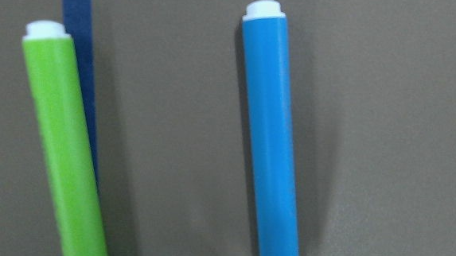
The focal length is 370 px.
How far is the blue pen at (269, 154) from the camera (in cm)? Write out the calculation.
True size ≈ 1.5 cm
Edge pixels: (252, 156), (293, 153)
Size in pixels = √((293 - 252)² + (156 - 153)²) = 41 px
Depth = focal length × true size / size in pixels = 370 × 1.5 / 41 = 13.5 cm
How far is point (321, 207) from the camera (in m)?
0.15
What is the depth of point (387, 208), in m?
0.15
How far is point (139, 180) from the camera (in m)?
0.14
